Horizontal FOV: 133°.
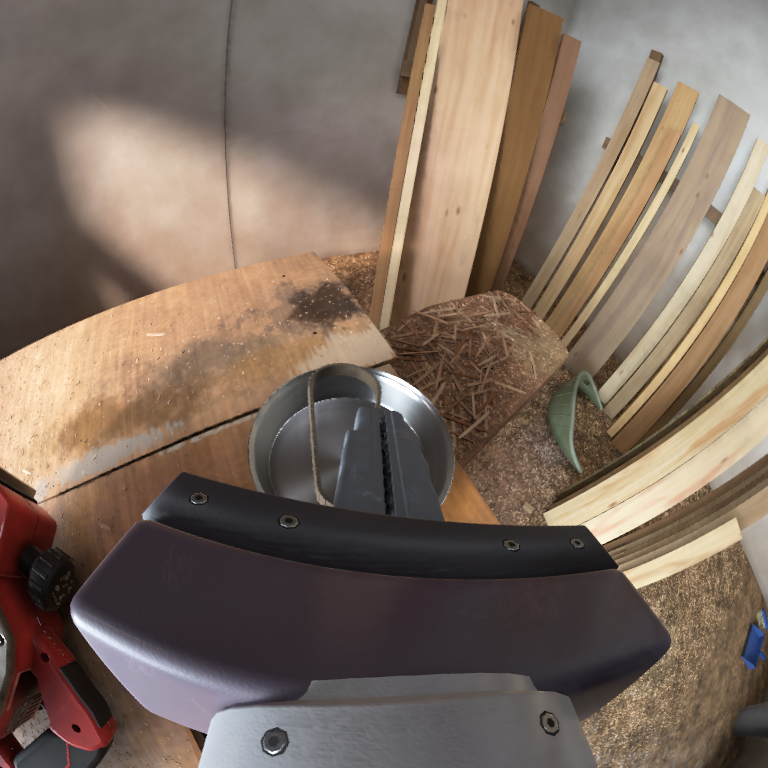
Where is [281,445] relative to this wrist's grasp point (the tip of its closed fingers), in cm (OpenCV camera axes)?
(-7.8, 2.4, 6.7)

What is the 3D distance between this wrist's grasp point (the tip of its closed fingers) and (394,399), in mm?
103

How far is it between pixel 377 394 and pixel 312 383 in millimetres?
42

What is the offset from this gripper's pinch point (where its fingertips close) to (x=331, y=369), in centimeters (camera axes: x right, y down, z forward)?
(-3.2, -3.5, 4.1)

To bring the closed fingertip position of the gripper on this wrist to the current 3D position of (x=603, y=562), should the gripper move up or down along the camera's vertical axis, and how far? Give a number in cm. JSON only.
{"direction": "down", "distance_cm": 2.0}

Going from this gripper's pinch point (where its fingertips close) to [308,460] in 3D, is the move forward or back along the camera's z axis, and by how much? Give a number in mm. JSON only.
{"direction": "forward", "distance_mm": 64}

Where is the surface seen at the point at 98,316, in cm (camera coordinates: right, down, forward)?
(-37.5, -8.9, 31.5)

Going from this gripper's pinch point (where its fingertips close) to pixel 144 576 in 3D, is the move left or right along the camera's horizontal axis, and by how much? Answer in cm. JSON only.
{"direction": "left", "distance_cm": 3.4}

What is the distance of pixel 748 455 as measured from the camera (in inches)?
39.71

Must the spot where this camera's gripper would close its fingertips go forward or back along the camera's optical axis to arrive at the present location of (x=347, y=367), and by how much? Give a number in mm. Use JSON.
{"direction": "forward", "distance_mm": 44}

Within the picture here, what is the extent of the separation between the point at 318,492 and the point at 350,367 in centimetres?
10.2

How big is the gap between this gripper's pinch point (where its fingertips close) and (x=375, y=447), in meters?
0.052

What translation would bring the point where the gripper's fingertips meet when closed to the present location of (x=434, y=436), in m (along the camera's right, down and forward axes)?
(0.044, 0.018, 0.078)

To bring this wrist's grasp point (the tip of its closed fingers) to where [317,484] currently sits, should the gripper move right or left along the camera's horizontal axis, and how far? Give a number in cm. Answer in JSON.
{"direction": "left", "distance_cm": 2.8}

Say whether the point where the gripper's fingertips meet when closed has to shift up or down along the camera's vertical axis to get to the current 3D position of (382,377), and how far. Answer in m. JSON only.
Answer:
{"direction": "up", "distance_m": 0.030}

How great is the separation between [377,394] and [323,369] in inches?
1.61

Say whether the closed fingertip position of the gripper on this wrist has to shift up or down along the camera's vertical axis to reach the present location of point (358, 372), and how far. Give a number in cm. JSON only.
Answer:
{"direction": "up", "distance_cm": 3.3}

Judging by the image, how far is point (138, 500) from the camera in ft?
0.679

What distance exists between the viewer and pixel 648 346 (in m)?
1.248

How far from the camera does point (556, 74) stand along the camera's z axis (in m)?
0.736
